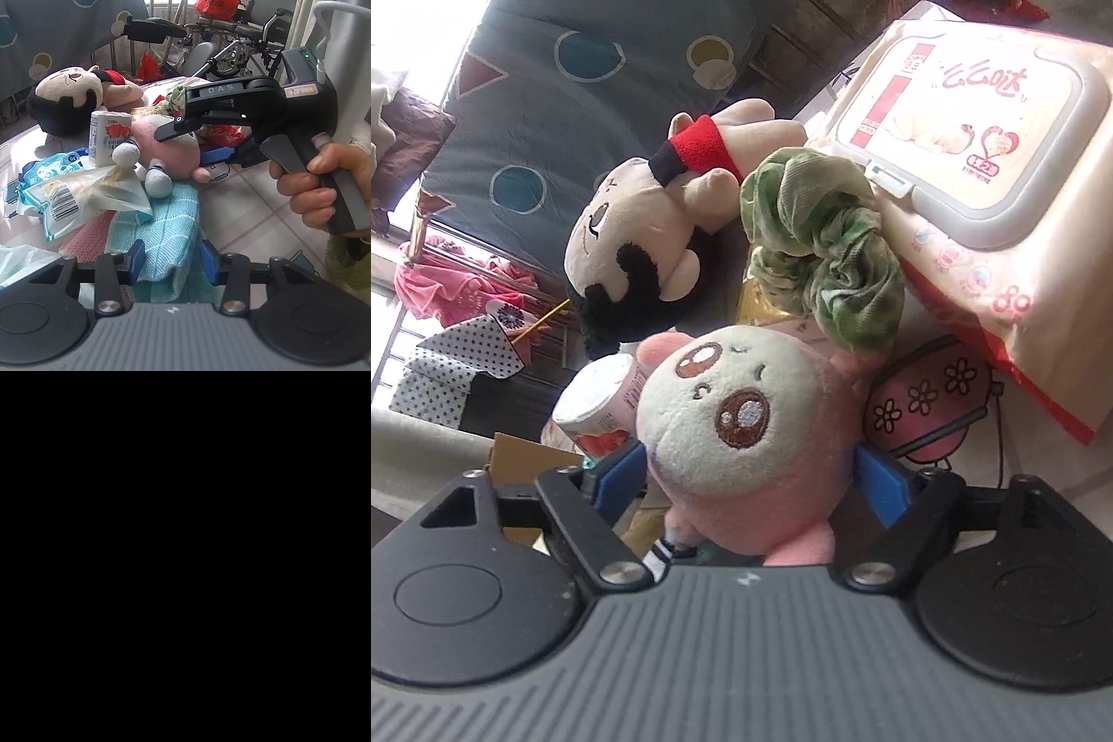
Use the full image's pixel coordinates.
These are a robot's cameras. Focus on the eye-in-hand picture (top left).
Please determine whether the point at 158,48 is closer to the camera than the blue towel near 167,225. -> No.
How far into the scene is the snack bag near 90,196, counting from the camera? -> Approximately 16.7 centimetres.
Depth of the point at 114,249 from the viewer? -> Approximately 17.3 centimetres.
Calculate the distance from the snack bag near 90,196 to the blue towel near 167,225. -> Approximately 7.2 centimetres.
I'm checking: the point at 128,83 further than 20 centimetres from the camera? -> Yes.
